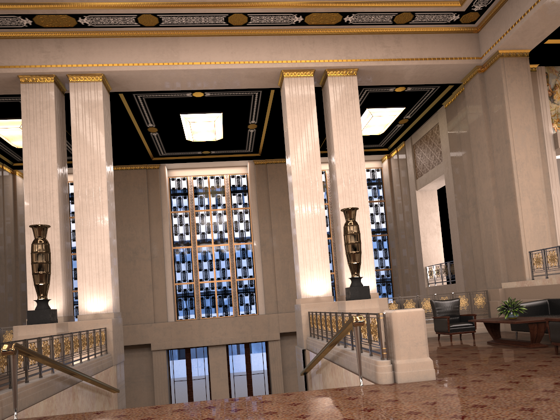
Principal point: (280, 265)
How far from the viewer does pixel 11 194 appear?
16539 millimetres

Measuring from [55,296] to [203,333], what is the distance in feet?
23.1

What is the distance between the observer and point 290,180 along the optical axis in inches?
442

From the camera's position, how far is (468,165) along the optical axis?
1260 cm

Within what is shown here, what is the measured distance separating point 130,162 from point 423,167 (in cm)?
999

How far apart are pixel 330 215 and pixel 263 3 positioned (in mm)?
9419

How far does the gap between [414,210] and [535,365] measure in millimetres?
11176

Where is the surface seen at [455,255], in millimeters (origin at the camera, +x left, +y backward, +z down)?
(-5015, -13785, -292)

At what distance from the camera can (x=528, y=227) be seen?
1066cm

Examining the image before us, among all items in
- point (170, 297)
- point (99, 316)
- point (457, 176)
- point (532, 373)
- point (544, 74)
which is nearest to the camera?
point (532, 373)

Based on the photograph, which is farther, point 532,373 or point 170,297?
point 170,297

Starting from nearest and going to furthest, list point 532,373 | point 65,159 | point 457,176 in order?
1. point 532,373
2. point 65,159
3. point 457,176

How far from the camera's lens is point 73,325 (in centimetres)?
986

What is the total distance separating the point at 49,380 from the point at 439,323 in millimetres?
7162

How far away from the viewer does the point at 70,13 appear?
9.87 metres

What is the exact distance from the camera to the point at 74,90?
10577 mm

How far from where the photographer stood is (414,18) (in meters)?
11.0

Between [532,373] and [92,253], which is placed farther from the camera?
[92,253]

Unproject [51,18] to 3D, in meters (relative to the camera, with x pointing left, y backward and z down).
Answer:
(4.73, -9.98, -5.11)

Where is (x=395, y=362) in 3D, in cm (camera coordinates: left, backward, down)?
(-130, -545, 110)

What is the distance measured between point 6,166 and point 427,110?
13827mm

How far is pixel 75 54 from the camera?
1048 centimetres
